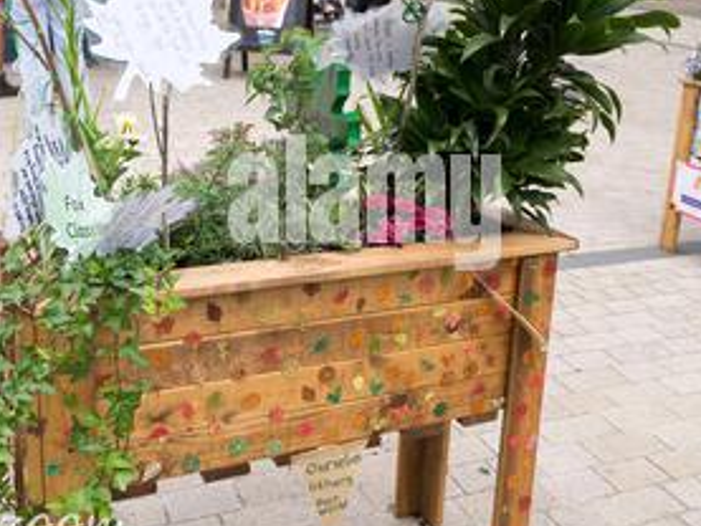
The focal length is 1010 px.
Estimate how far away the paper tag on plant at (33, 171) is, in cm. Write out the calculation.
Endpoints: (52, 111), (14, 236)
Physical size ≈ 23.3 cm
Apparent size = sqrt((52 - 14)^2 + (236 - 111)^2) = 131 px
Depth = focal length * physical size / apparent size = 1010 * 23.3 / 131 = 179.6 cm
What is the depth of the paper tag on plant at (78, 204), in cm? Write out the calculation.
Endpoints: (78, 152), (78, 255)
Physical size ≈ 16.7 cm
Apparent size = 255 - 152 = 103 px
Depth = focal length * physical size / apparent size = 1010 * 16.7 / 103 = 163.8 cm
